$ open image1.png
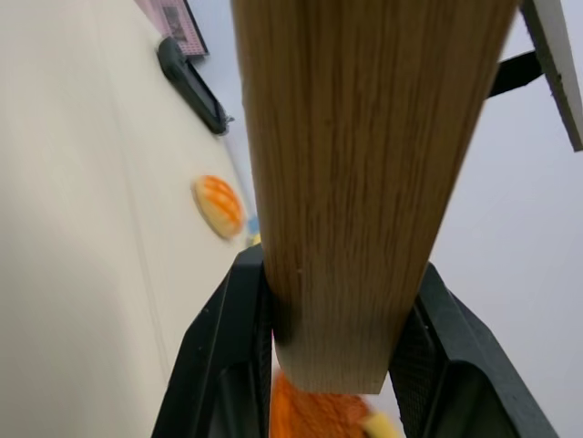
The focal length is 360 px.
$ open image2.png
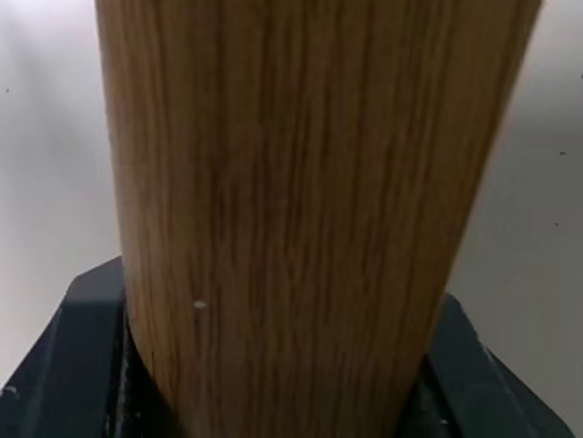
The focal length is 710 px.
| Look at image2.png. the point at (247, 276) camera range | 5.8 centimeters. |
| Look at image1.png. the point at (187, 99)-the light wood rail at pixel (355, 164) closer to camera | The light wood rail at pixel (355, 164). |
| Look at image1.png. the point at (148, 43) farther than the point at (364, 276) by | 53.4 centimeters. |
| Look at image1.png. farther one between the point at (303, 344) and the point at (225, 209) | The point at (225, 209). |
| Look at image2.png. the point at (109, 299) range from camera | 7.1 centimeters. |
